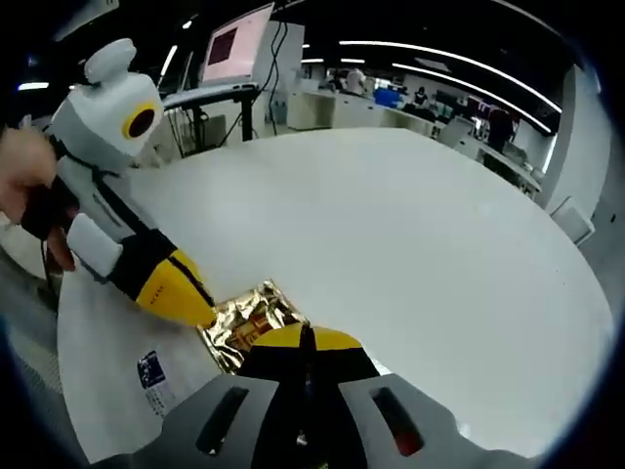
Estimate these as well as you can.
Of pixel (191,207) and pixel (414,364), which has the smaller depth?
Pixel (414,364).

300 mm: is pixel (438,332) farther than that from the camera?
No.

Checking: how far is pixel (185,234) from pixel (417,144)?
711 mm.

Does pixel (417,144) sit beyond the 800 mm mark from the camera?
No.

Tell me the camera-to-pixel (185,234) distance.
184 mm.

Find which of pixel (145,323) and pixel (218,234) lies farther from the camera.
Pixel (218,234).

